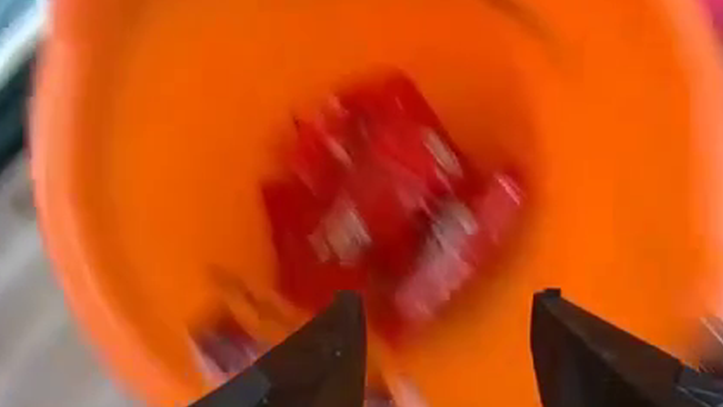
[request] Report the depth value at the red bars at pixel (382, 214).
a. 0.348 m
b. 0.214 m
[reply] b
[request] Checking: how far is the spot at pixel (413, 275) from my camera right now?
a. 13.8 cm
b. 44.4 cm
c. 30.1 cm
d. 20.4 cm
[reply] d
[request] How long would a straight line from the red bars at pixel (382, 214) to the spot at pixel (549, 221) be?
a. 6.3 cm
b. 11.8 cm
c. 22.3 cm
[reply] a
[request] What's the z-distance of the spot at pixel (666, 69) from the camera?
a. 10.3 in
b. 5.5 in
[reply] b
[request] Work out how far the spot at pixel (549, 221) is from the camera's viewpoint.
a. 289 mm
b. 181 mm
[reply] b
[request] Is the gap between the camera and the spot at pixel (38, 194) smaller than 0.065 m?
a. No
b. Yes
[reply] a
